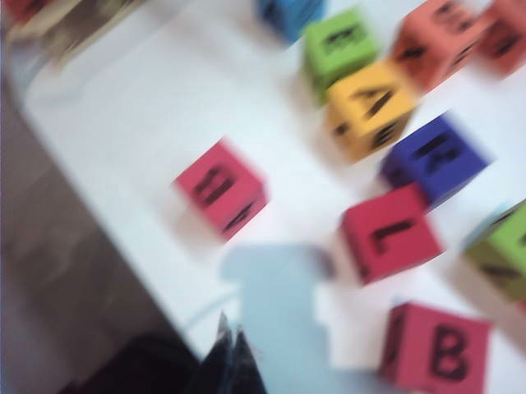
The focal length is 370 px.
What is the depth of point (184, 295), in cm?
30.2
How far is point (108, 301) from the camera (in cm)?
105.6
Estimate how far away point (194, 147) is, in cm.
34.7
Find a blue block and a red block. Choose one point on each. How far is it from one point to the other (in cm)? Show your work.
Blue block: at (433, 158), depth ≈ 27.1 cm
Red block: at (225, 190), depth ≈ 27.6 cm
Gap across the image ≈ 15.3 cm
Depth gap = 27.6 − 27.1 = 0.5 cm
Total distance = √(gap across the image² + depth gap²) = √(15.3² + 0.5²) = 15.3 cm
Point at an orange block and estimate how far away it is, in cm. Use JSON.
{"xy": [440, 34], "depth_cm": 30.2}
